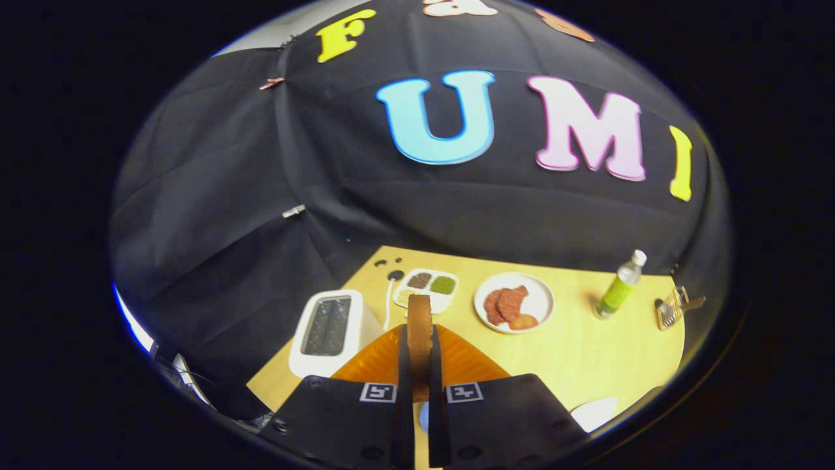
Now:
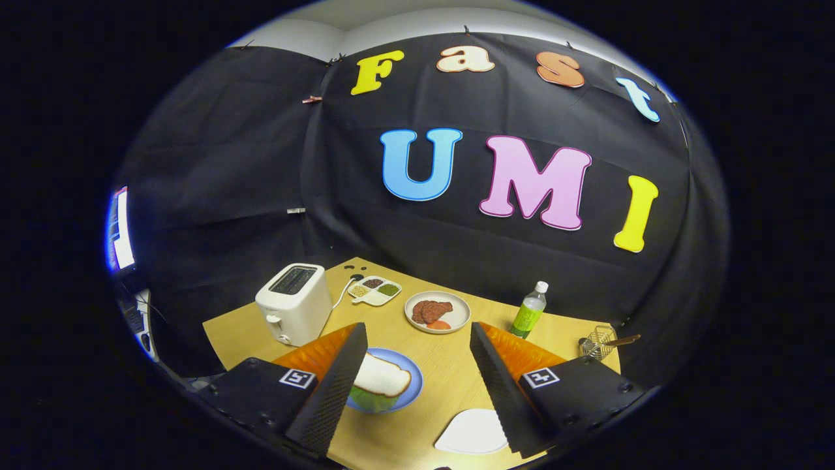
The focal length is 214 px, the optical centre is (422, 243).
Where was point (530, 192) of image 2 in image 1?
[591, 139]
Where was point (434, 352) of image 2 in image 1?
[529, 358]
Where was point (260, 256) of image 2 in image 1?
[272, 276]
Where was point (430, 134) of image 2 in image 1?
[448, 79]
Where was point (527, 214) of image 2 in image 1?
[593, 165]
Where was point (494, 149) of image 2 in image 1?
[540, 90]
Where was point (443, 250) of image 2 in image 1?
[497, 221]
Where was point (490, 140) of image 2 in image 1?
[531, 80]
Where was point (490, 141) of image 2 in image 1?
[532, 81]
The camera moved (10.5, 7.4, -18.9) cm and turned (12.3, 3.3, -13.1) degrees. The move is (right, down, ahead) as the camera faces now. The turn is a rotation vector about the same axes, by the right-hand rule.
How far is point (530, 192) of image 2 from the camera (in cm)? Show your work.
In image 1: (591, 139)
Lens distortion: too large to triangulate
Estimated depth ≈ 60.5 cm
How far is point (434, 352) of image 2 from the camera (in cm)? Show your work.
In image 1: (529, 358)
Lens distortion: too large to triangulate
Estimated depth ≈ 46.9 cm
